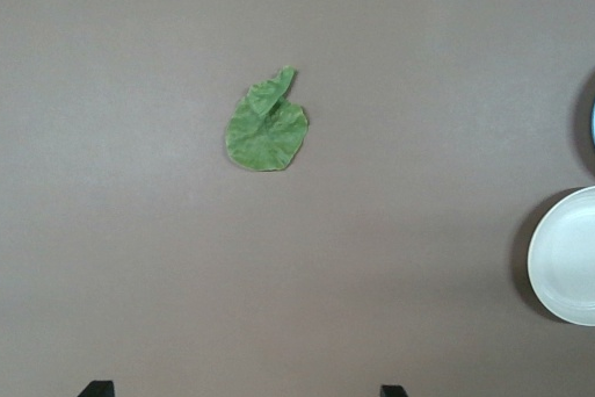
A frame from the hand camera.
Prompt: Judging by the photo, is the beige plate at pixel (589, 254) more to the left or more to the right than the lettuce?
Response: right

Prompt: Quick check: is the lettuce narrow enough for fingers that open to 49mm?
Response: no

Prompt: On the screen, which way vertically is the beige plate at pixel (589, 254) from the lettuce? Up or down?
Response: down

